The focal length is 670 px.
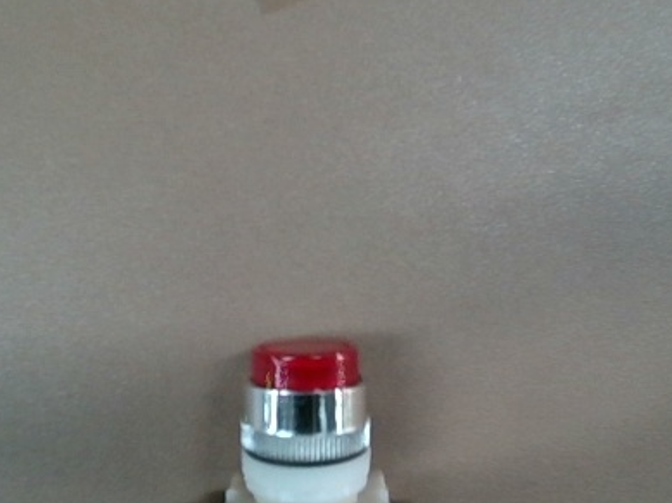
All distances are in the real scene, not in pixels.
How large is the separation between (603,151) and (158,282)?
10.9cm

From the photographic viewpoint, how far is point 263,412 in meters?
0.140

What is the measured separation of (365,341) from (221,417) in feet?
0.126

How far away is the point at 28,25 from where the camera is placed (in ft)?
0.516

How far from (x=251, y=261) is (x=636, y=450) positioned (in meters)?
0.103

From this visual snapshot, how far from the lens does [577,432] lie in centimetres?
15.8

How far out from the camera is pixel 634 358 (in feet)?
0.520

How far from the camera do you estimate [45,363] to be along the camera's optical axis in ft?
0.513

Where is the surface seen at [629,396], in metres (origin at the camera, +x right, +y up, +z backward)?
(0.071, -0.035, -0.158)

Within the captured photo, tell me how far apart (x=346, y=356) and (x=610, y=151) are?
0.260 feet

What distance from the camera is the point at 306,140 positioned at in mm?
158

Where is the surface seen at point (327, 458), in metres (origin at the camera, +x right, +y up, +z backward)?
(-0.002, -0.043, -0.138)

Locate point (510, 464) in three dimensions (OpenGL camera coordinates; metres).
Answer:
(0.042, -0.051, -0.158)

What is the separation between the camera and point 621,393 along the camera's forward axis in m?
0.158

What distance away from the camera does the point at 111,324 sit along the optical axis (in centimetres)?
15.7

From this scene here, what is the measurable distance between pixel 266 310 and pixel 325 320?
14mm

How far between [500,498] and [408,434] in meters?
0.027

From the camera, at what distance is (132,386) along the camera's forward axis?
15.7 centimetres
